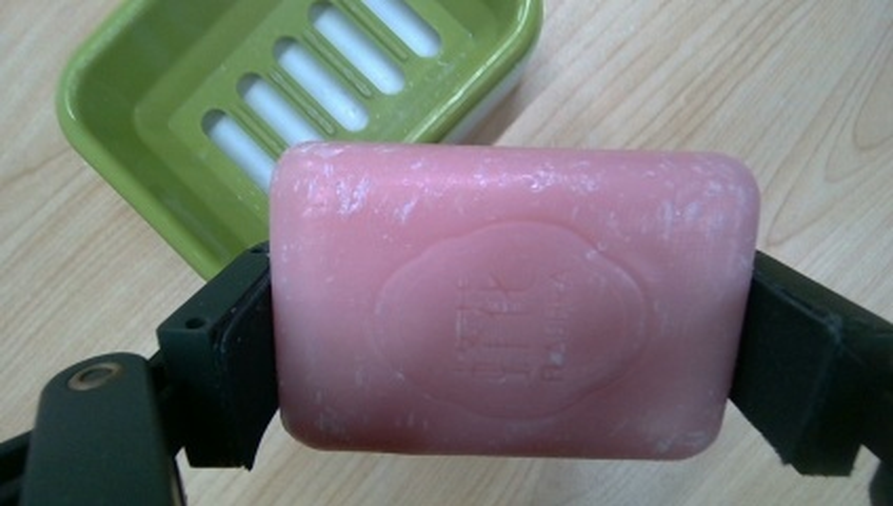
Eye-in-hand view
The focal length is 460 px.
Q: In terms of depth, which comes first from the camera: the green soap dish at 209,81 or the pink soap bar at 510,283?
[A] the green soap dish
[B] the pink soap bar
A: [B]
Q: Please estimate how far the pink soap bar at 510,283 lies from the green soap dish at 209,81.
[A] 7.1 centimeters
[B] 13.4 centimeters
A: [B]
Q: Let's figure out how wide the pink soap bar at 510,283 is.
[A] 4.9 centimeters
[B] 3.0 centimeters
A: [A]
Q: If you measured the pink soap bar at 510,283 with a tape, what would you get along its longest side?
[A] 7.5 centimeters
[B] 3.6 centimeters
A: [A]
